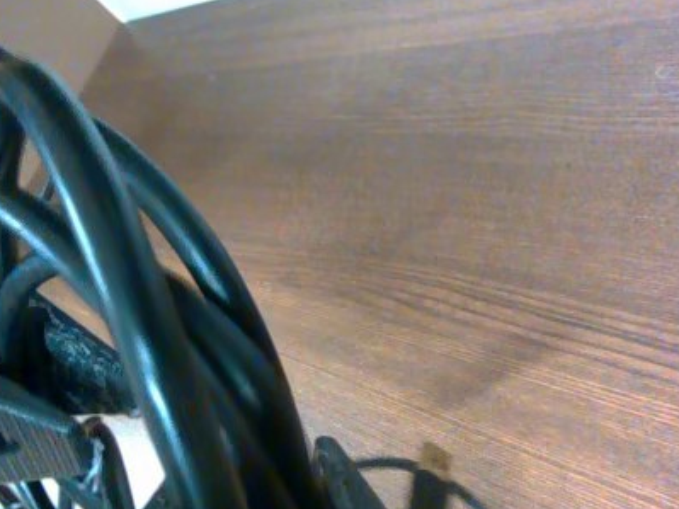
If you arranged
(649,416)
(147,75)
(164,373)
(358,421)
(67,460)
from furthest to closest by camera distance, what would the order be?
(147,75) → (358,421) → (649,416) → (67,460) → (164,373)

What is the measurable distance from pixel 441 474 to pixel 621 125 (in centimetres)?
28.4

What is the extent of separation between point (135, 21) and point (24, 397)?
3.446ft

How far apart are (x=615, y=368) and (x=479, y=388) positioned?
0.273 ft

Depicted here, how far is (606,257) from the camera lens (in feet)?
1.294

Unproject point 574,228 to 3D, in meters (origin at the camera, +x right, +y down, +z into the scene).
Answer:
(0.164, -0.018, 0.415)

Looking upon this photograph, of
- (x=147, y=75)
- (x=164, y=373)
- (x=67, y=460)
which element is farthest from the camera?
(x=147, y=75)

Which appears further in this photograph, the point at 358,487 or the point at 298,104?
the point at 298,104

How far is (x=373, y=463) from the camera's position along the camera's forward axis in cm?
40.4

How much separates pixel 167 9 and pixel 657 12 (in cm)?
75.8

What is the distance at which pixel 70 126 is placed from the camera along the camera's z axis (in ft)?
0.214

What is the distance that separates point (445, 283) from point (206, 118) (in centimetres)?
43.1

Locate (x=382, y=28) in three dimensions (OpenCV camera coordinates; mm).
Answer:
(45, -250, 623)

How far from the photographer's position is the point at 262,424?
7.8 centimetres

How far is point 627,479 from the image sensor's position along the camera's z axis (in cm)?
33.3

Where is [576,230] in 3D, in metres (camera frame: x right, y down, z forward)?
(0.165, -0.017, 0.413)

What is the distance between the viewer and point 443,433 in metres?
0.391

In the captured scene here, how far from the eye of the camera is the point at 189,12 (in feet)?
2.926

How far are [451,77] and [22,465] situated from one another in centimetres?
51.0

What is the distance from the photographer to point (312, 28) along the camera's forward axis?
69.3 cm

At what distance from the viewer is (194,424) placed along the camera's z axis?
2.45 inches

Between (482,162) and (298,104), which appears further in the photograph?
(298,104)

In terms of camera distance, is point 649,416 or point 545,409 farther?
point 545,409
